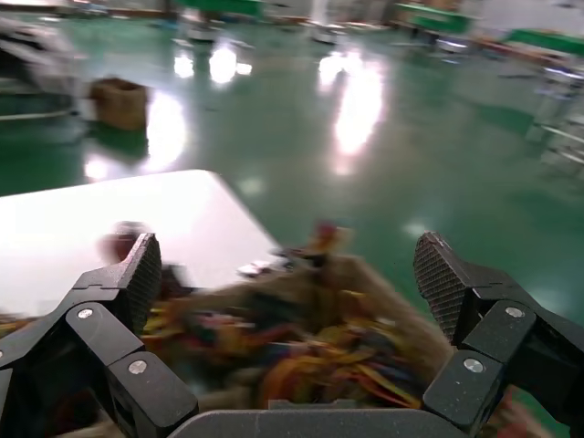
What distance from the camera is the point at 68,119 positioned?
2516 millimetres

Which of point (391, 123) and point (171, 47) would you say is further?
point (171, 47)

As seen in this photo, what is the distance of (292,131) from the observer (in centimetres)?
297.6

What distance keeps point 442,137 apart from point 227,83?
1.945 meters

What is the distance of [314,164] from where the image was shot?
258.3 cm

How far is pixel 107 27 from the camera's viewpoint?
4.696 m

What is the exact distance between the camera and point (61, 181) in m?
1.941

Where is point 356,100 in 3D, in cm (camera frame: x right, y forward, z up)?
(60.2, 385.2, 112.2)

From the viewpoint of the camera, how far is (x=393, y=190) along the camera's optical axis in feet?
8.169

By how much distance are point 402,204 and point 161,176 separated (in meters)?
1.675

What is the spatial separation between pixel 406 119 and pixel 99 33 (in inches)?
140.69

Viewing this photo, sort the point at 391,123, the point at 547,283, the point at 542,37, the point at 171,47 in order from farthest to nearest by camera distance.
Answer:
the point at 542,37, the point at 171,47, the point at 391,123, the point at 547,283

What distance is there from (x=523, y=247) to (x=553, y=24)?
4874 millimetres

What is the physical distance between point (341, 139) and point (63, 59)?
1967mm

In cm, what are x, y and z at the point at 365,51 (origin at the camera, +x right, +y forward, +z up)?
(105.1, 588.3, 242.7)

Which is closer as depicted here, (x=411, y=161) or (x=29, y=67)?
(x=29, y=67)

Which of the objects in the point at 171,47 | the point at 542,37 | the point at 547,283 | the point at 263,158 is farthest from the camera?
the point at 542,37

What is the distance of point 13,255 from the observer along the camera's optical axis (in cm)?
69.0

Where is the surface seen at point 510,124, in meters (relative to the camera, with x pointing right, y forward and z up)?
(2.120, 4.057, 0.921)

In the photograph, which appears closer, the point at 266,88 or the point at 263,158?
the point at 263,158

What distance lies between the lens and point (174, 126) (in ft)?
8.875

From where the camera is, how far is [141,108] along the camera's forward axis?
8.505 ft

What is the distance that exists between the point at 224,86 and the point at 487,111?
8.975 ft
